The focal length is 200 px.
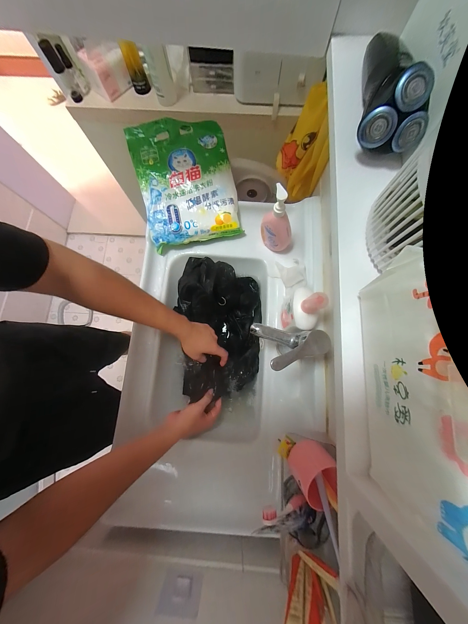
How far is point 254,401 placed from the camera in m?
0.55

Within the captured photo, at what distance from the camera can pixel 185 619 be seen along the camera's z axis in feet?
1.01

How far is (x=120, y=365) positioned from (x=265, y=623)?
1.24 m

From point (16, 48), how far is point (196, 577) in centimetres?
292.8

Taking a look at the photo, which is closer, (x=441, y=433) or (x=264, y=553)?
(x=441, y=433)

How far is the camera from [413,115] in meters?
0.18

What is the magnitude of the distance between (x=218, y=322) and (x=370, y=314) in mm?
455

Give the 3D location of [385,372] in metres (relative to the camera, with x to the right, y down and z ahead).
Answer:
(0.109, 0.043, 0.145)

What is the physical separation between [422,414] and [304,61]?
2.678ft

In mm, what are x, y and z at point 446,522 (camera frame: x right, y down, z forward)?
(103, 102, 97)

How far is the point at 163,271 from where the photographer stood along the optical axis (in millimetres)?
574

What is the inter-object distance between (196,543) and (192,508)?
0.184 feet

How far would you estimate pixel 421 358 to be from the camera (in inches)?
4.64

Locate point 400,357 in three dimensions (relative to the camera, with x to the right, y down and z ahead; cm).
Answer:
(11.0, 3.0, 13.3)

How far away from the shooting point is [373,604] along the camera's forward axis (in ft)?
0.43

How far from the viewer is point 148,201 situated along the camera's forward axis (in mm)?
547

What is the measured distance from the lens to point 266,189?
0.65 meters

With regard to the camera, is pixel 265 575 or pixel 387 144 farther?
pixel 265 575

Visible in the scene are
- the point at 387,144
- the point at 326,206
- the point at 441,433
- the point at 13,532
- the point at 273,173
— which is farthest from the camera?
the point at 273,173

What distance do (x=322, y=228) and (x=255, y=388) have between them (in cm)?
47.2

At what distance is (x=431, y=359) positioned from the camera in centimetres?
11.1

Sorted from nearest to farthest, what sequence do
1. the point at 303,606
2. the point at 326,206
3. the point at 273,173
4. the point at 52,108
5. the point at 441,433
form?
1. the point at 441,433
2. the point at 303,606
3. the point at 326,206
4. the point at 273,173
5. the point at 52,108

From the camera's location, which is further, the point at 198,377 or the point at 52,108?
the point at 52,108
